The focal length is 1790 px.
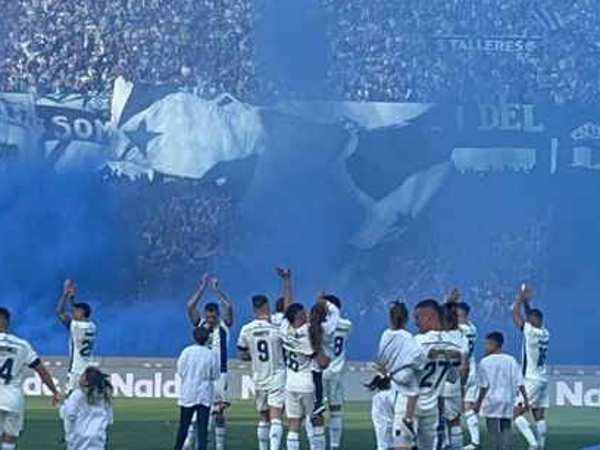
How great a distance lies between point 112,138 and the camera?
55676 millimetres

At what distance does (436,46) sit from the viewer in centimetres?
5940

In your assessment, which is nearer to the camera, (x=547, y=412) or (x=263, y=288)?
(x=547, y=412)

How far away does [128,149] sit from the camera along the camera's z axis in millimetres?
55503

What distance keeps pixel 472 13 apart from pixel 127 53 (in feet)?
38.4

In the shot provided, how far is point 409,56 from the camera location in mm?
59678

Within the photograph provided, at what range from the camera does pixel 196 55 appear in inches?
2377

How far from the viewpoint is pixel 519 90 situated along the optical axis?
185ft

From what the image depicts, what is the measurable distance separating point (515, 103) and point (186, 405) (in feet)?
108

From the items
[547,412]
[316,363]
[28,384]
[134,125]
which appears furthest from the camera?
[134,125]

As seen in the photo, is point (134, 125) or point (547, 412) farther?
point (134, 125)

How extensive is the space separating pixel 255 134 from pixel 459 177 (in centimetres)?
642

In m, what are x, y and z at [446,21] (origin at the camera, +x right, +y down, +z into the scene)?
(4.92, -6.86, 60.27)

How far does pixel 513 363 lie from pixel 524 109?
32268mm

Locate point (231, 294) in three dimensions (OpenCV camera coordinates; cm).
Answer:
(-195, 200, 5133)

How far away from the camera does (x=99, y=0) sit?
62663 millimetres

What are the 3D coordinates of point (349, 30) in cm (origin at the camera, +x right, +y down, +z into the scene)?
(167, -660, 6077)

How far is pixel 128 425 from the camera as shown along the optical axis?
108 feet

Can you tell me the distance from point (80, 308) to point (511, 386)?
6.34m

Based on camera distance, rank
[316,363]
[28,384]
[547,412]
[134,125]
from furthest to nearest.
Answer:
[134,125], [28,384], [547,412], [316,363]

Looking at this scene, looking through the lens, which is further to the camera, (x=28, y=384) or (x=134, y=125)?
(x=134, y=125)

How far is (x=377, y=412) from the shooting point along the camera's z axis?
2224 cm

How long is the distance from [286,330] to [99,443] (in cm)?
431
